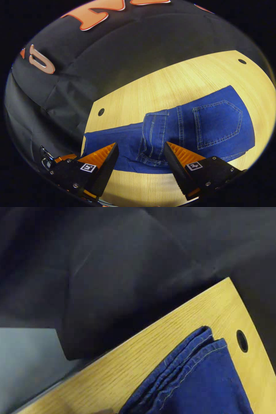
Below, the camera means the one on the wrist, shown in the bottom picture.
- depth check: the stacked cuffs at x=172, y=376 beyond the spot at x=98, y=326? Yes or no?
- no
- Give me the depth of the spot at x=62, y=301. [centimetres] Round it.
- 67 centimetres
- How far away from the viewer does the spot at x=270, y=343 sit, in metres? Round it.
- 0.47 metres
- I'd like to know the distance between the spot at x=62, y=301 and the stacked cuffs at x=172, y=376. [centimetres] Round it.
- 57 centimetres
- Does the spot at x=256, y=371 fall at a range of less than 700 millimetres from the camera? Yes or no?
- yes
